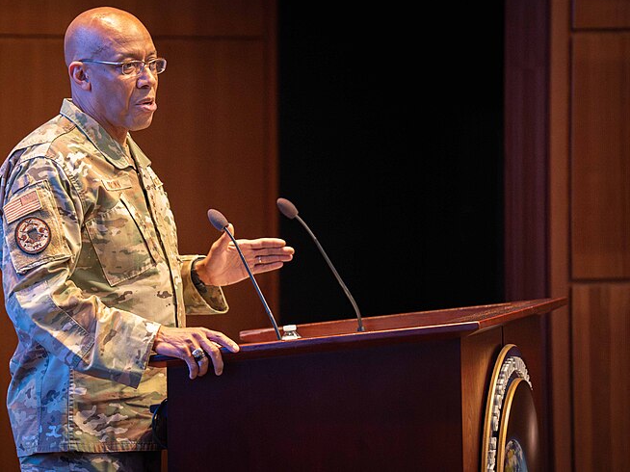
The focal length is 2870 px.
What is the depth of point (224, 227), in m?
5.754
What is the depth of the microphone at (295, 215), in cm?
589.3
